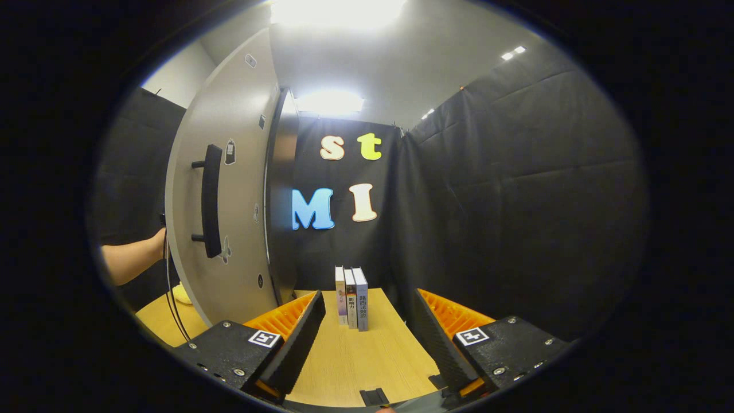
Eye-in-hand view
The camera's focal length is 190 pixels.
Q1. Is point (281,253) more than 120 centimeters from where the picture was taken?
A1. no

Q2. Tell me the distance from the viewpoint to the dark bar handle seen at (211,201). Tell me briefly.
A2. 14.6 centimeters.

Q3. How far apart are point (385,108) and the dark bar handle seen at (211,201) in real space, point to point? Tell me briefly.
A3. Approximately 329.0 centimeters.

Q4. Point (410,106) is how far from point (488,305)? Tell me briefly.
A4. Close to 318.9 centimeters.

